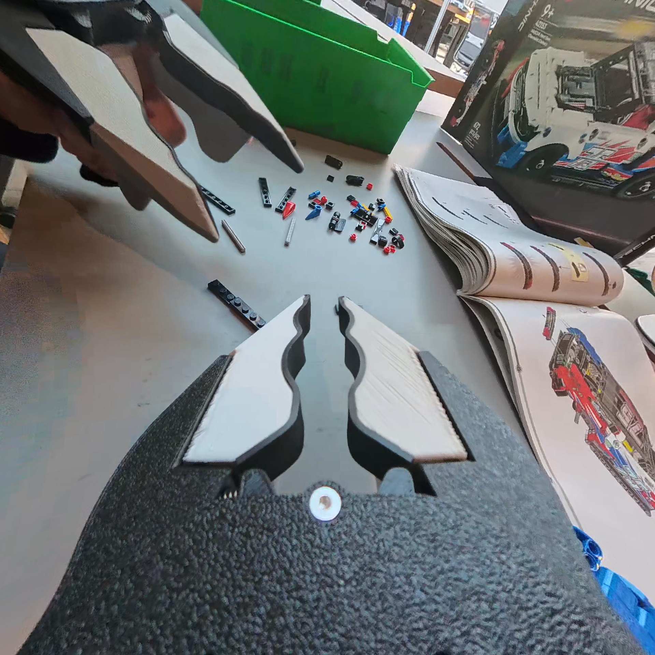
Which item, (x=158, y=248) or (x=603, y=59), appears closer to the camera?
(x=158, y=248)

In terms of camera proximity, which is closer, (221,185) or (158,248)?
(158,248)

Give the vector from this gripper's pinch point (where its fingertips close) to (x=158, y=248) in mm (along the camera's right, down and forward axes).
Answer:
(-130, -47, 59)

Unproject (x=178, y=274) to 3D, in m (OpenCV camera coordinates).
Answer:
(-0.111, -0.039, 0.204)

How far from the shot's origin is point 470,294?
0.887ft

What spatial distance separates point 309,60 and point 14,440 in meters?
0.441

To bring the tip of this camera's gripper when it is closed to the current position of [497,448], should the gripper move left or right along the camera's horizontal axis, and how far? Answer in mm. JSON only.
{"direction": "right", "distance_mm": 41}

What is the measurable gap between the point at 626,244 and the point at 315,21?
1.861ft

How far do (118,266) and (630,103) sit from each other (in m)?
0.612

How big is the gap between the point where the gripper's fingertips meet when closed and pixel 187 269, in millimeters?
124

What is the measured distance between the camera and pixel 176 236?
0.224 metres

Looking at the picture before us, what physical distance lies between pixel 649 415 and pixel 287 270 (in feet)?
1.168

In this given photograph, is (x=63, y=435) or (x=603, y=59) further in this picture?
(x=603, y=59)

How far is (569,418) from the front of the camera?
8.87 inches

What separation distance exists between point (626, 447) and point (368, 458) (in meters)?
0.293

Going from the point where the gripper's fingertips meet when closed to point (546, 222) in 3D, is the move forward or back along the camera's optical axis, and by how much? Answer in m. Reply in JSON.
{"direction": "forward", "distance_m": 0.295}

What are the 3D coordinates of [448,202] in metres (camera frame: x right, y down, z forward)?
(0.169, -0.174, 0.383)

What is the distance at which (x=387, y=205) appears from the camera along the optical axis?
1.151ft

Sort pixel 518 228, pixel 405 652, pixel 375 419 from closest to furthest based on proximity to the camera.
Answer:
pixel 405 652
pixel 375 419
pixel 518 228

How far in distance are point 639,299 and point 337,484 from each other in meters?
0.546

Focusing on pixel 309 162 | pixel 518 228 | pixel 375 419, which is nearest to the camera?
pixel 375 419

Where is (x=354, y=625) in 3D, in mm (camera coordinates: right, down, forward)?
(4, 42, 38)

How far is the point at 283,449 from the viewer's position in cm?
6.9

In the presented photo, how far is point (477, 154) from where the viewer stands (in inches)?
21.76

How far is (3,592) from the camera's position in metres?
0.103

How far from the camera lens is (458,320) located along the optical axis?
265mm

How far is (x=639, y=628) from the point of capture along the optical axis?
0.111 metres
